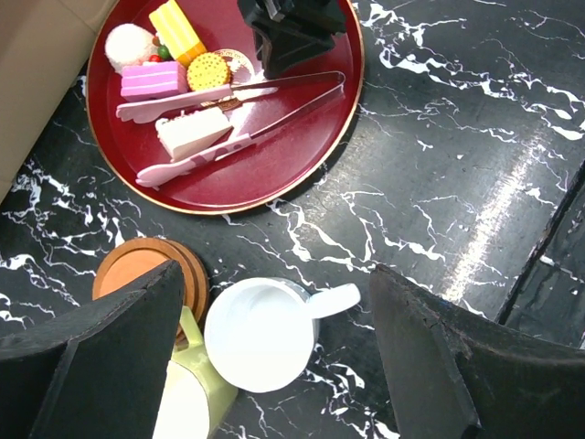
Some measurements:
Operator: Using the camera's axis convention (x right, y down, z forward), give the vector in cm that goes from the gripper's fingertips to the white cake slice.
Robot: (-8.5, -10.8, 24.4)
